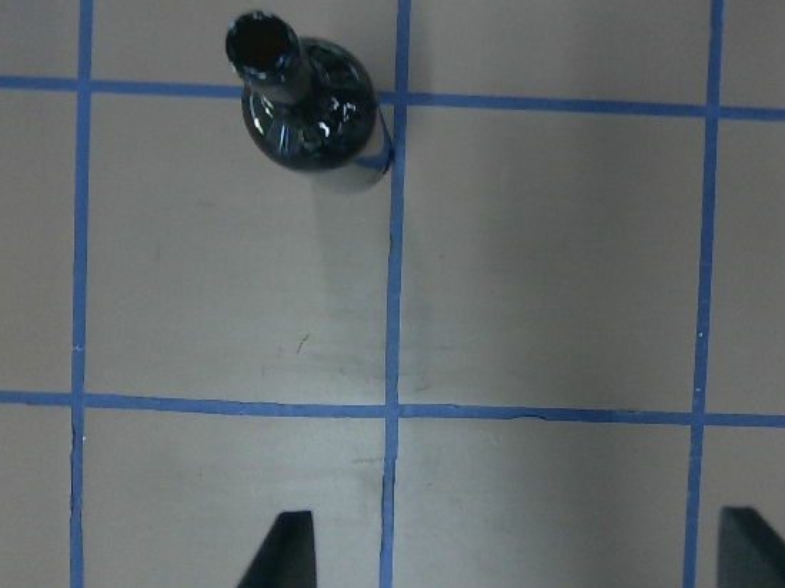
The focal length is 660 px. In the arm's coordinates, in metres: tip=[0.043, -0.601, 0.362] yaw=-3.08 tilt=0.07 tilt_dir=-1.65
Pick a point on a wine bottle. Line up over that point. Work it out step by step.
Wine bottle: at (303, 106)
Spot straight below the gripper: (472, 344)
Gap right in the image ≈ -0.084 m
Gap up in the image ≈ 0.140 m
Image right, in the arm's axes = (cos(yaw), sin(yaw)) = (cos(-3.08), sin(-3.08)) = (-0.998, -0.062)
Image up, in the arm's axes = (-sin(yaw), cos(yaw)) = (0.062, -0.998)
Move = gap right × image right + gap up × image up = -0.084 × (-0.998, -0.062) + 0.140 × (0.062, -0.998) = (0.093, -0.135) m
New position = tip + move = (0.043, -0.601) + (0.093, -0.135) = (0.136, -0.736) m
Length of the move = √(0.093² + (-0.135)²) = 0.164 m
Lined up before moving (within 0.02 m)? 0.164 ≥ 0.02, so no
